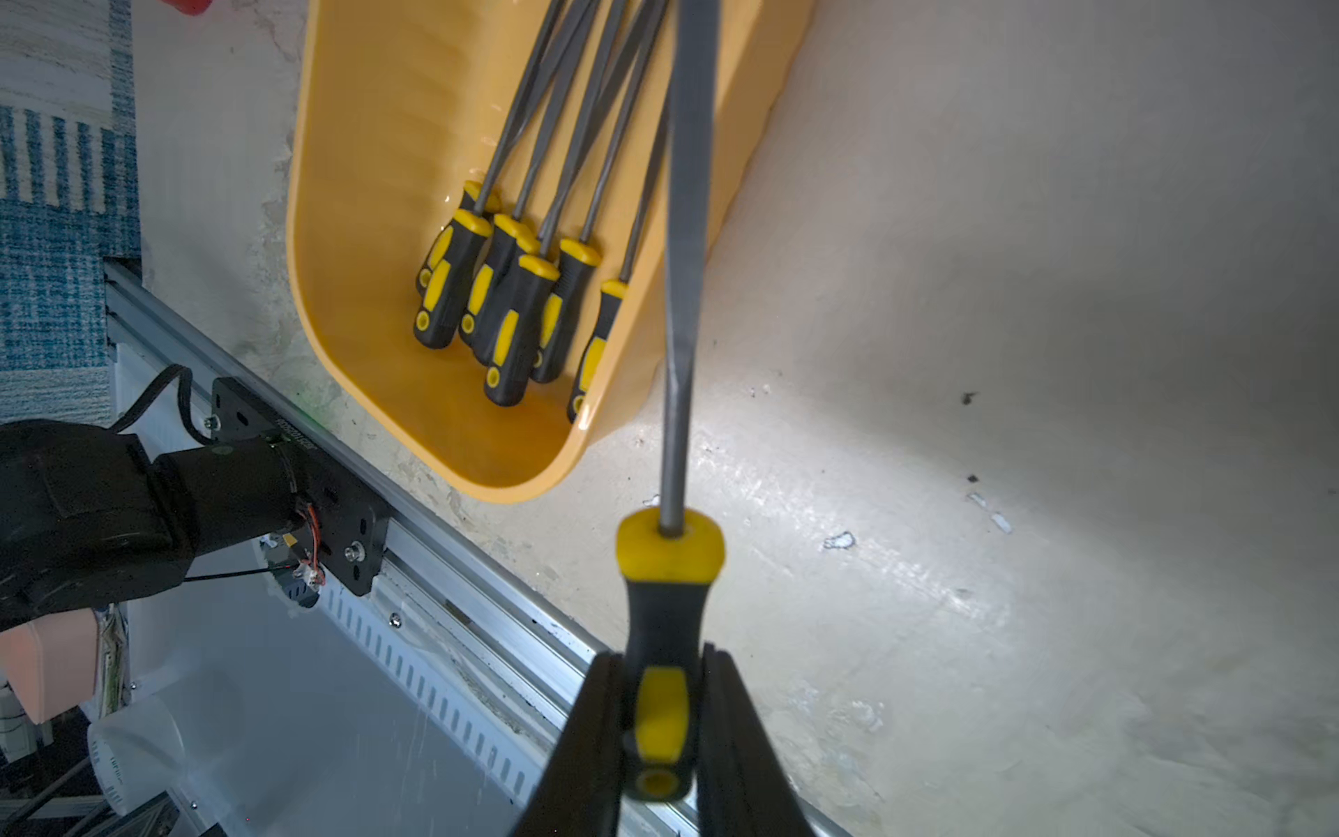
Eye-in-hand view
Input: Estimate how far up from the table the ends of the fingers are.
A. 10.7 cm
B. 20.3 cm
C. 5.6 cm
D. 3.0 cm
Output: A
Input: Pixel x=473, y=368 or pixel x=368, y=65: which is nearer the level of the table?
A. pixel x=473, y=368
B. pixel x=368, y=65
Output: A
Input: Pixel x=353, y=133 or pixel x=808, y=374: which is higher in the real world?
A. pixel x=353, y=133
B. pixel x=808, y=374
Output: A
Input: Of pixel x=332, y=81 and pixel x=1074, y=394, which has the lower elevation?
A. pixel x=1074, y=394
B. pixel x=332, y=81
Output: A
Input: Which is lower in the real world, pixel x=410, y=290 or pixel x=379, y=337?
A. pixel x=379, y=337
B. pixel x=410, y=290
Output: B
